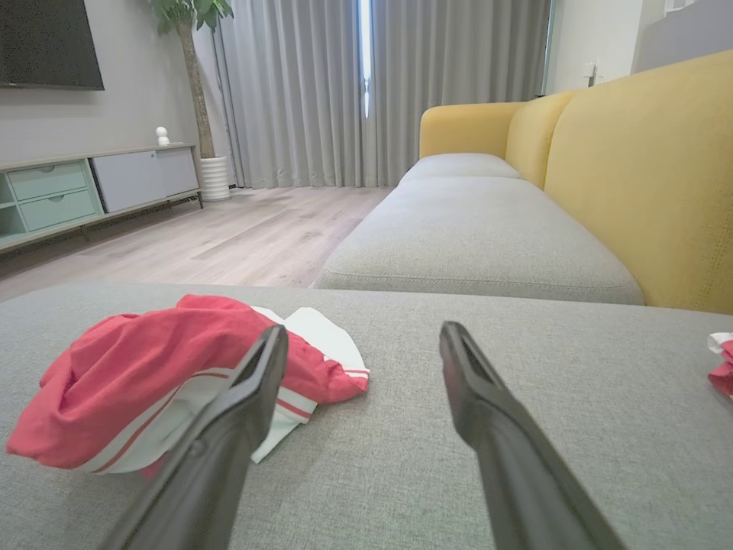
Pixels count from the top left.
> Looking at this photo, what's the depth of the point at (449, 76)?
3.41 m
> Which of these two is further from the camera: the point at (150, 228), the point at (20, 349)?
the point at (150, 228)
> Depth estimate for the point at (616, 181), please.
0.83 m
